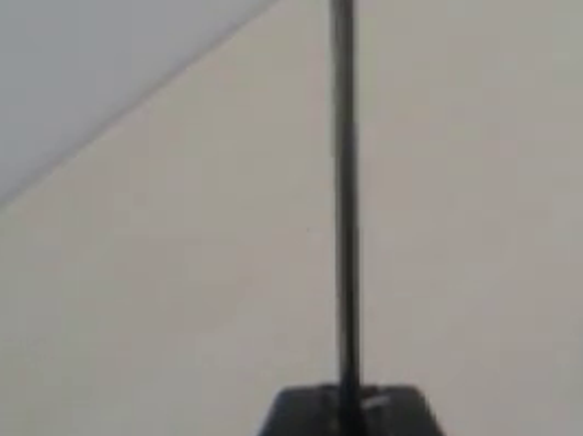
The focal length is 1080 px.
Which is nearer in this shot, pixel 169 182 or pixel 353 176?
pixel 353 176

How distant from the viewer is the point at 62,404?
0.33 metres

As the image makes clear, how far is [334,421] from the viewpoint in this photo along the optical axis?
10.6 centimetres

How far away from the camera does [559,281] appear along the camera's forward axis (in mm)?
293

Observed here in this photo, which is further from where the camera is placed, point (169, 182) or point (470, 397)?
point (169, 182)

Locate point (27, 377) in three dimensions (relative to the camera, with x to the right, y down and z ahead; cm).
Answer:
(-8.2, 5.0, 34.3)

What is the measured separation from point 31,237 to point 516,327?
0.591ft

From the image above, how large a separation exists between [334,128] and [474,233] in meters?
0.07

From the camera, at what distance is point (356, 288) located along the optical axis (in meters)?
0.31

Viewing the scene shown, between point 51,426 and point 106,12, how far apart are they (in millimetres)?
146

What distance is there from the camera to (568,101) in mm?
331

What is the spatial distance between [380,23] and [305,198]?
81 mm

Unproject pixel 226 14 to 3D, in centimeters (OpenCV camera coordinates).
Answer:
(-2.5, -7.8, 41.3)

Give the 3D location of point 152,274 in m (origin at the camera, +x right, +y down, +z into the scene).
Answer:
(-0.045, 0.018, 0.351)

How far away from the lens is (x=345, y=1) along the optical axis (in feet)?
1.27

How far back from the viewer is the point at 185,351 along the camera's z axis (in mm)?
326

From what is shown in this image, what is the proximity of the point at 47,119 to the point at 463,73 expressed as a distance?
15.1 centimetres

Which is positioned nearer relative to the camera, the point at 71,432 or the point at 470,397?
the point at 470,397

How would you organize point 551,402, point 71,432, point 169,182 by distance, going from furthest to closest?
point 169,182
point 71,432
point 551,402

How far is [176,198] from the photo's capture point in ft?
1.21

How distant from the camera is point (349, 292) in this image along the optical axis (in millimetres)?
309

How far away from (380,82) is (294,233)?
0.216 feet

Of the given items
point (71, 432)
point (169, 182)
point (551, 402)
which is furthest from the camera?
point (169, 182)
